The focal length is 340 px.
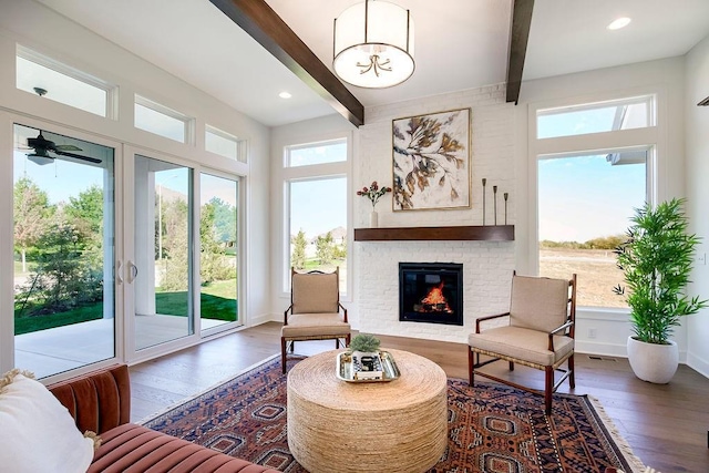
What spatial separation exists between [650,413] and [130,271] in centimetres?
467

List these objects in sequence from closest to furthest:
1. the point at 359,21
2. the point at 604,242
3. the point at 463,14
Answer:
the point at 359,21
the point at 463,14
the point at 604,242

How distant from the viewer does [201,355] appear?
3779mm

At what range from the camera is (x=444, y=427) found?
1944mm

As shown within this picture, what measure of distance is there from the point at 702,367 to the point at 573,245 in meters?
1.54

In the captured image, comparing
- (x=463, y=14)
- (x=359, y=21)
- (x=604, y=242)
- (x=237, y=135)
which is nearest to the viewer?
(x=359, y=21)

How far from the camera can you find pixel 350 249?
16.5 ft

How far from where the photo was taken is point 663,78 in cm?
356

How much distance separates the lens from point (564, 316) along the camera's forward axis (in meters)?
2.89

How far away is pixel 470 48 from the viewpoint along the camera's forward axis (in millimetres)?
3361

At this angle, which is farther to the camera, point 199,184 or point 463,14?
point 199,184

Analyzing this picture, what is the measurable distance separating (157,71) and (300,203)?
2529 mm

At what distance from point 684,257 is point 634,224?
822 millimetres

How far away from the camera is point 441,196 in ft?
14.4

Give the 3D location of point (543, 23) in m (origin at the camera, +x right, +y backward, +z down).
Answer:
(1.67, -2.99, -1.88)

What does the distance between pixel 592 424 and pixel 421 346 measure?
199 centimetres

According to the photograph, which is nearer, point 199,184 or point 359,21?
point 359,21

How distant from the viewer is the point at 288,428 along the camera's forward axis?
199 centimetres

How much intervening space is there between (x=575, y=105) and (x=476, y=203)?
1523mm

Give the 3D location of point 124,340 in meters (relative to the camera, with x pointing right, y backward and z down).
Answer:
(-2.33, -3.43, 1.05)

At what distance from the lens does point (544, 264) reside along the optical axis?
4059 mm

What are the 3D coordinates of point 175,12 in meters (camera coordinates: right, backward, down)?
(-1.50, -2.85, -1.88)
